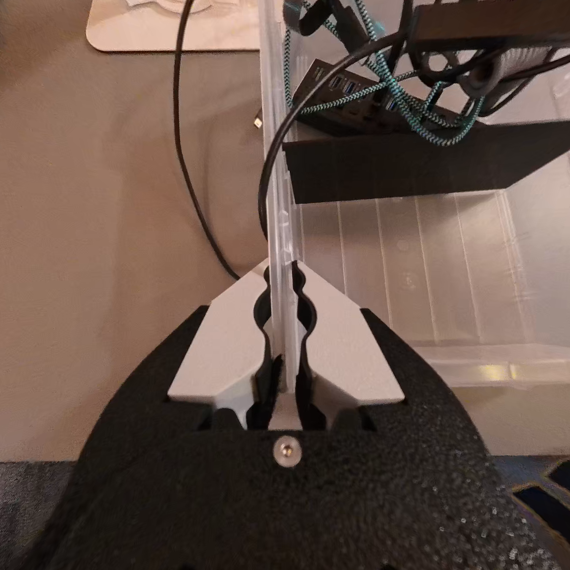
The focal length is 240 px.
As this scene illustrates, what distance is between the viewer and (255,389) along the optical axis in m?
0.071

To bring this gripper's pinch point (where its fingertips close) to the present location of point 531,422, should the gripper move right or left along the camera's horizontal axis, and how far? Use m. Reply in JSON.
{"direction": "right", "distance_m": 0.188}

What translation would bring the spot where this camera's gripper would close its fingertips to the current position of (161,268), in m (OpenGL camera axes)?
(-0.115, 0.000, -0.069)

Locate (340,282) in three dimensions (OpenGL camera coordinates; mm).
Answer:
(49, 2, -209)

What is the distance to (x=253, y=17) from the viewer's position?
256 mm

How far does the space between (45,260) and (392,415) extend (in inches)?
12.32

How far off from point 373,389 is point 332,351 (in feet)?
0.053

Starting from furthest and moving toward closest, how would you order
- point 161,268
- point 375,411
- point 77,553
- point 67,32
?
point 67,32, point 161,268, point 375,411, point 77,553

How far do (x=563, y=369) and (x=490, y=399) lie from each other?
0.171 feet

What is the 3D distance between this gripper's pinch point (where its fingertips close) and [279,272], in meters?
0.027

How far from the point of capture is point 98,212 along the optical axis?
23.5 centimetres

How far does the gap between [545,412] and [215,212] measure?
316 mm

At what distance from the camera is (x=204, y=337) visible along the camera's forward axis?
0.267ft

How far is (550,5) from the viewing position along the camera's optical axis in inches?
3.90

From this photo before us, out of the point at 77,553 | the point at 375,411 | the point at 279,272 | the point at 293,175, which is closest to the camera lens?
the point at 77,553

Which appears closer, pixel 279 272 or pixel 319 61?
pixel 279 272

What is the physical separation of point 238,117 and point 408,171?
17.5 cm

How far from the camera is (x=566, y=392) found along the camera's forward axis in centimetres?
18.4

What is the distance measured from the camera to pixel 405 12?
13.3cm

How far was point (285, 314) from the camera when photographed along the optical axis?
131 millimetres

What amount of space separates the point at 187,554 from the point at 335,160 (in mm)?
184

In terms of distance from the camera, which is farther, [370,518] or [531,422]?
[531,422]

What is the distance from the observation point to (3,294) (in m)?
0.227

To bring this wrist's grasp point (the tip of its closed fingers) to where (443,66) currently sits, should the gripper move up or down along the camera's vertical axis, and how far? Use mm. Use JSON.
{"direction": "up", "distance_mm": 200}

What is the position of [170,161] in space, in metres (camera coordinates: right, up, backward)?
(-0.114, 0.123, -0.239)

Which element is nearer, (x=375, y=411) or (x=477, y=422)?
(x=375, y=411)

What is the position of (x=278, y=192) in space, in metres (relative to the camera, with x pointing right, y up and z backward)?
(-0.004, 0.055, -0.141)
